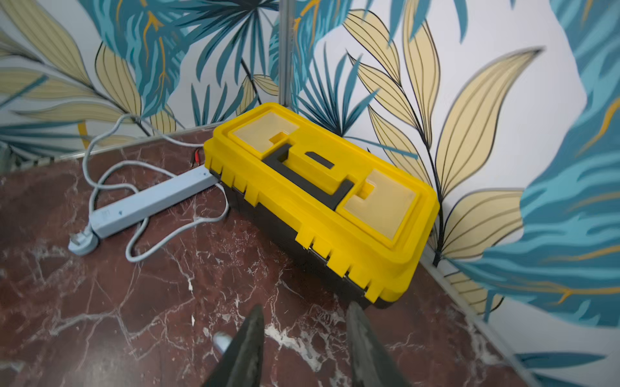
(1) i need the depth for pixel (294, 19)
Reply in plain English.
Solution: Around 62.9 cm.
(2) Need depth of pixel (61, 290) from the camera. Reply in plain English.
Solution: About 34.6 cm from the camera.
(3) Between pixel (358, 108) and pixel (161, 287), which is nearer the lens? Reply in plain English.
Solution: Pixel (161, 287).
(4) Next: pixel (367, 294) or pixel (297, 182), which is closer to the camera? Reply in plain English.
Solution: It's pixel (367, 294).
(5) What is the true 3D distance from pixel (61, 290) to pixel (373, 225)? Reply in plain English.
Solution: That's roughly 49.0 cm.
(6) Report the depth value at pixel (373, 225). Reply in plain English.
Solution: Looks like 26.7 cm.
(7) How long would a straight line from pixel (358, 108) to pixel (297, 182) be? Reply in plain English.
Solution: Around 31.0 cm, point to point.
